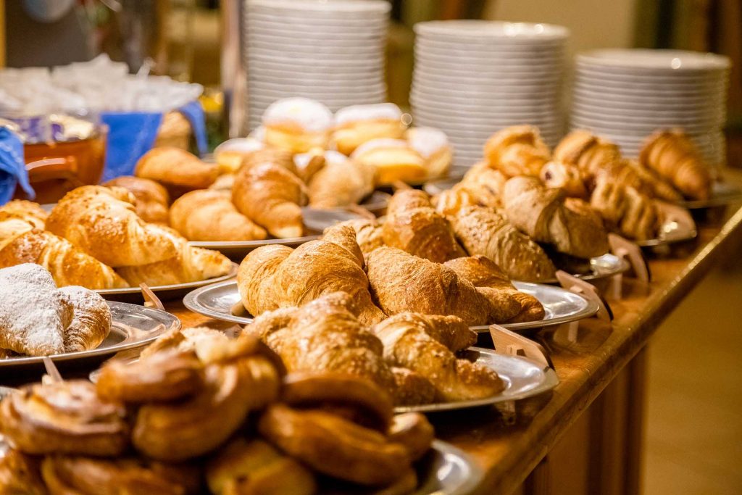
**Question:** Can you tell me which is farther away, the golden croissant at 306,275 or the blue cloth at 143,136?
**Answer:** blue cloth

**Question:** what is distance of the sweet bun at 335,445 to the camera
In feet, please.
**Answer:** 3.2

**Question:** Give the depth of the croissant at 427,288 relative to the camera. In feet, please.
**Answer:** 4.2

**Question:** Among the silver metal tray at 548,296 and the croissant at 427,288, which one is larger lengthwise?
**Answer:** silver metal tray

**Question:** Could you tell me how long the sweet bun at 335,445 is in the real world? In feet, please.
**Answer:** 0.3

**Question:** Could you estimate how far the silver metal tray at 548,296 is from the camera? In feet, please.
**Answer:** 4.8

